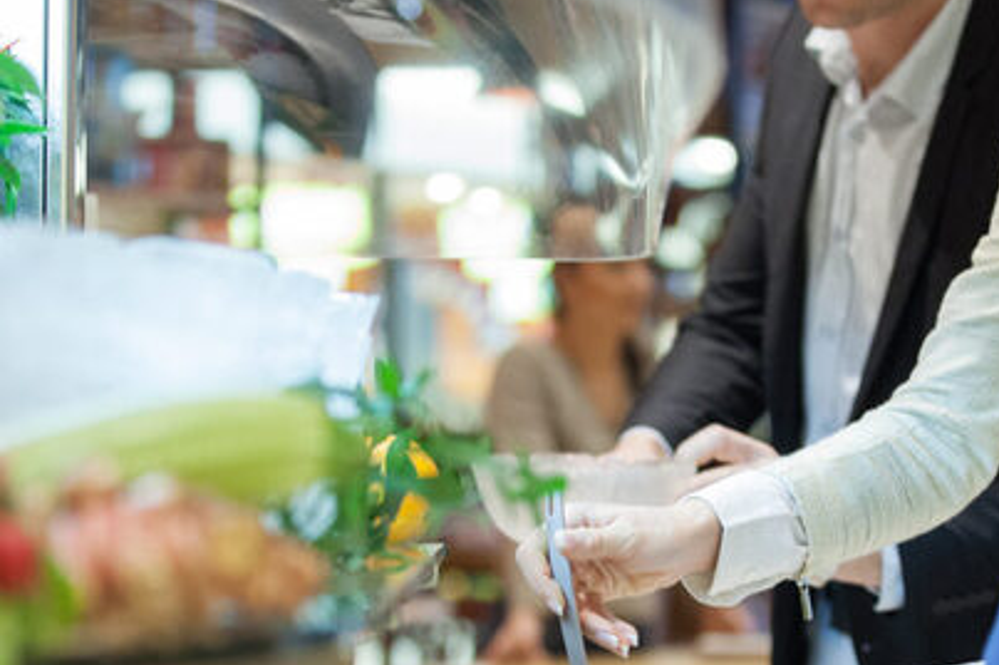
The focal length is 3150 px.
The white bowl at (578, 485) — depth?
That's 222.5 centimetres.
